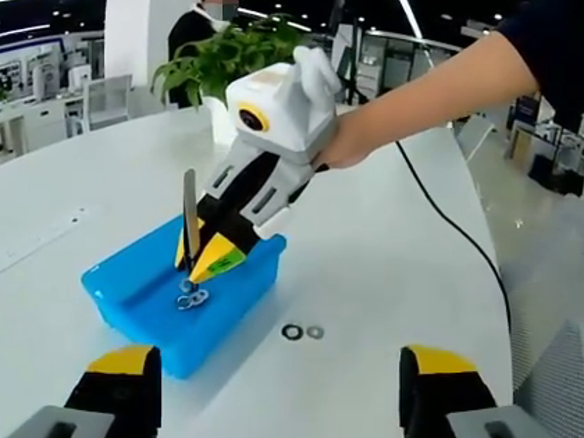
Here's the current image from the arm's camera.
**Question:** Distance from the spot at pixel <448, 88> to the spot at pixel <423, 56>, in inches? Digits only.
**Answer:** 233.9

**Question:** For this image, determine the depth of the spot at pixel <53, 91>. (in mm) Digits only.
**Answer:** 2146

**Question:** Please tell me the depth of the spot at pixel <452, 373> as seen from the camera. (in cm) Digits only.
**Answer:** 7.9

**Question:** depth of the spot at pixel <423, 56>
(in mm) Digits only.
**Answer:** 4703

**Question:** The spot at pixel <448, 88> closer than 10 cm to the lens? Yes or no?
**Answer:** no

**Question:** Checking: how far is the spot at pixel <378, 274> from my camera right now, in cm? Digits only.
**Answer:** 33.5

